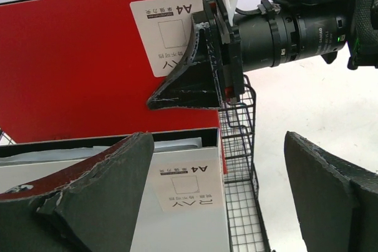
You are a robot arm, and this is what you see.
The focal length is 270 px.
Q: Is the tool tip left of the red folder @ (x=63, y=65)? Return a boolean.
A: false
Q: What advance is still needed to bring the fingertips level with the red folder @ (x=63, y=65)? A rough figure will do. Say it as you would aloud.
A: ten centimetres
